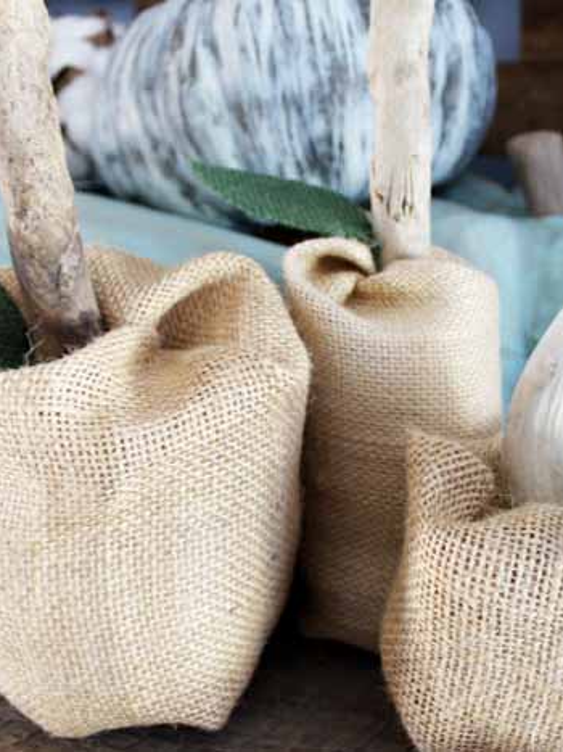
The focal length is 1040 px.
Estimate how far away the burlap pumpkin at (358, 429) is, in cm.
50.9
